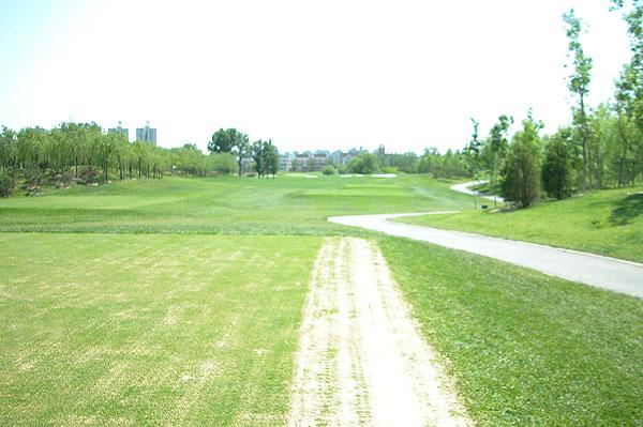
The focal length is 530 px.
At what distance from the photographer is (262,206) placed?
5750 cm

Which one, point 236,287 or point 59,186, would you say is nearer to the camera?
point 236,287

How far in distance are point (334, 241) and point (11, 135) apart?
58.2 meters

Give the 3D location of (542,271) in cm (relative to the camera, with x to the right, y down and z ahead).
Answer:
(760, 199, 1806)

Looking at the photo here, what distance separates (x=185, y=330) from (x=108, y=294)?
12.5ft

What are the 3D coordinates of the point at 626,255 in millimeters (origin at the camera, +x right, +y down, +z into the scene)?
(12099, 1659, 20875)

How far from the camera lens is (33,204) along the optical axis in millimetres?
43656

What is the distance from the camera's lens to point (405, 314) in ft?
38.5

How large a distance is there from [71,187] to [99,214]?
26760mm

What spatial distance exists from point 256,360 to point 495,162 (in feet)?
205

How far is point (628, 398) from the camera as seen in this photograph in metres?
7.12

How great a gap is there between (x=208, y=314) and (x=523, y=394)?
653cm

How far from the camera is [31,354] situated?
8469 millimetres

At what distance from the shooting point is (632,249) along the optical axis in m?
21.3

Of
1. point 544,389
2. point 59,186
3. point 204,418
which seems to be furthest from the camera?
point 59,186

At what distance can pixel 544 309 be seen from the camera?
12055 mm

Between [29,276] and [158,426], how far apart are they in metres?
10.7

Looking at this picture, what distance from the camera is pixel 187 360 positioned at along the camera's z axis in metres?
8.37

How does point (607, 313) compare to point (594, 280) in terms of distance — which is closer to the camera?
point (607, 313)

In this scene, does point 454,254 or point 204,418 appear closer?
point 204,418

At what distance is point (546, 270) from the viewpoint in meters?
18.3

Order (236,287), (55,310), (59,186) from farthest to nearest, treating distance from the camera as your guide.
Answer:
(59,186) > (236,287) > (55,310)

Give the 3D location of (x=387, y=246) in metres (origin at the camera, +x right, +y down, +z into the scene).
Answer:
(2.99, 1.50, 23.83)
